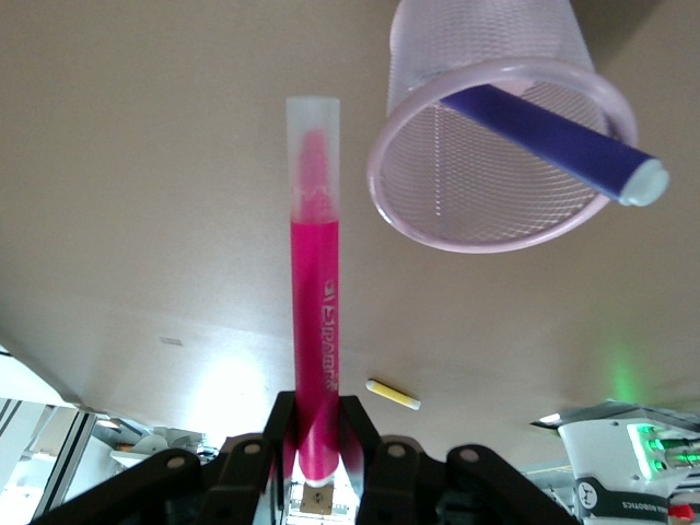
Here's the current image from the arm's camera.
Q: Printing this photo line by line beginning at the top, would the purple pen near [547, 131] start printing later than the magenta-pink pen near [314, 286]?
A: no
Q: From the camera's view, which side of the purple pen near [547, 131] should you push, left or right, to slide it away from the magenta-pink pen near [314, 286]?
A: left
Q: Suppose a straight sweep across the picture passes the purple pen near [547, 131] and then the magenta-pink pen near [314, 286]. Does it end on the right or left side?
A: left
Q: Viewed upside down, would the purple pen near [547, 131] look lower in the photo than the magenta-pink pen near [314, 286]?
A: yes
